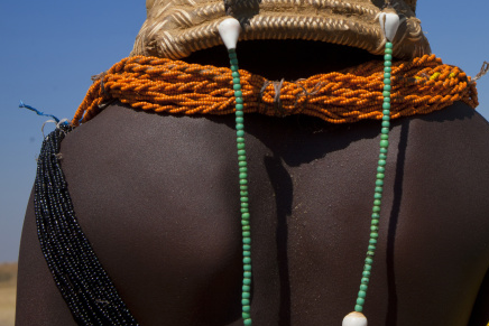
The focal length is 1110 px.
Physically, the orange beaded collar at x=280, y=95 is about 29.2 cm in length.
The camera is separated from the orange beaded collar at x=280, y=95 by 82.7 cm.
